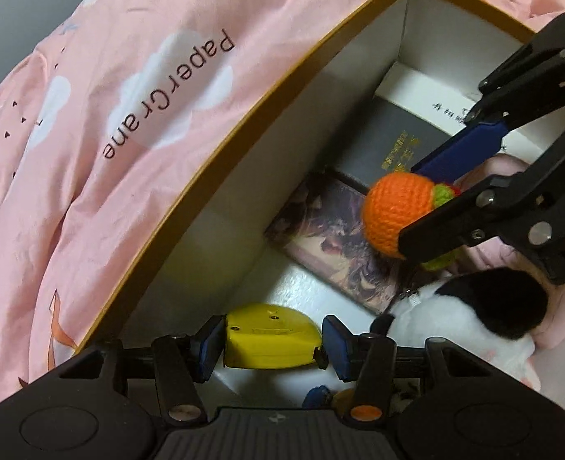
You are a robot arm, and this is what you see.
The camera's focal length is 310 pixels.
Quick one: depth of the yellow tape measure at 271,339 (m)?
The yellow tape measure at 271,339 sits about 0.142 meters away.
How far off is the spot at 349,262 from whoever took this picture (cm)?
It's 17.7 centimeters away.
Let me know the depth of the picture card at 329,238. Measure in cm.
The depth is 18.4 centimeters.
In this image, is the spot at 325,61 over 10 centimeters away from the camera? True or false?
true
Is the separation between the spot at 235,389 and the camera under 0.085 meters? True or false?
false
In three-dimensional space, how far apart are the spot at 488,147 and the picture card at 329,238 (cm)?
Somewhere around 10.5 centimeters.
